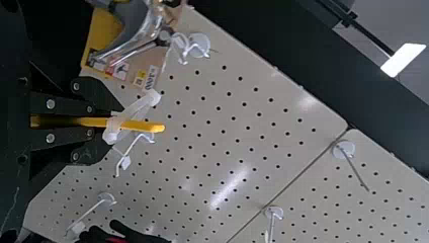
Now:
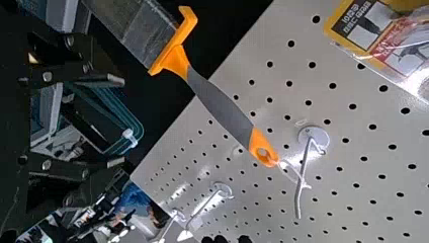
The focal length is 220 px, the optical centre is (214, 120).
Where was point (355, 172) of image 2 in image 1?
[176, 149]
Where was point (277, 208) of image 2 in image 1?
[149, 197]
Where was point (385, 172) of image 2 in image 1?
[190, 143]
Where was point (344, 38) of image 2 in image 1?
[92, 68]
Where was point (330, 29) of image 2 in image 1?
[84, 65]
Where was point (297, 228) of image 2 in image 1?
[168, 209]
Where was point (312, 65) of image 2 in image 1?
[124, 87]
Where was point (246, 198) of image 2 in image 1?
[125, 199]
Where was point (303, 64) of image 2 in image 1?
[118, 87]
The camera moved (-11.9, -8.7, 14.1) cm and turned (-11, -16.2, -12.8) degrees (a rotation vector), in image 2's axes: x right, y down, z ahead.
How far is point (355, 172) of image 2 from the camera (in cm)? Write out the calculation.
In image 1: (176, 149)
Lens distortion: small
With the camera's turn undone = (176, 149) rotated by (11, 16.2, 12.8) degrees = (238, 104)
Disparity in x = 238 − 355 = -117 px
Pixels from centre = 238 − 214 = 24 px
Depth = (focal length × move right − pixels from centre × move ahead) ÷ disparity = (220 × (-11.9) − 24 × 14.1) ÷ (-117) = (-2618 − 338.4) ÷ (-117) = -2956.4 ÷ (-117) = 25.3 cm
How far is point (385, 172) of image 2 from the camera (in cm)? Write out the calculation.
In image 1: (190, 143)
Lens distortion: small
With the camera's turn undone = (190, 143) rotated by (11, 16.2, 12.8) degrees = (253, 102)
Disparity in x = 253 − 385 = -132 px
Pixels from centre = 253 − 214 = 39 px
Depth = (focal length × move right − pixels from centre × move ahead) ÷ disparity = (220 × (-11.9) − 39 × 14.1) ÷ (-132) = (-2618 − 549.9) ÷ (-132) = -3167.9 ÷ (-132) = 24.0 cm
